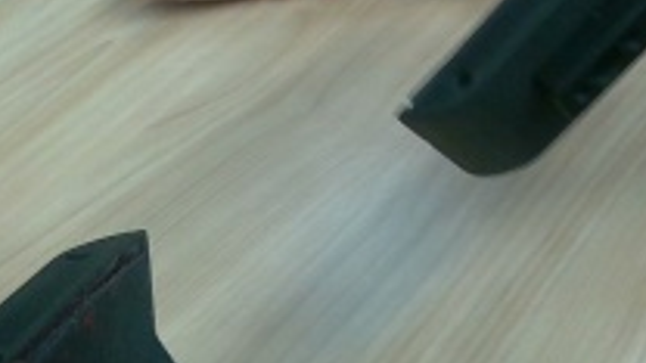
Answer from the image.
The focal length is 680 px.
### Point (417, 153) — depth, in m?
0.28 meters

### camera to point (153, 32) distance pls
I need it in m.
0.34 meters

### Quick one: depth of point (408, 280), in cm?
25 centimeters

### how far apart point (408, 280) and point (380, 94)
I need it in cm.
10 centimeters

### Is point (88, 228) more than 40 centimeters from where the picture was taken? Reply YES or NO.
NO

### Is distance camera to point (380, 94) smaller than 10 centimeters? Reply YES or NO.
NO

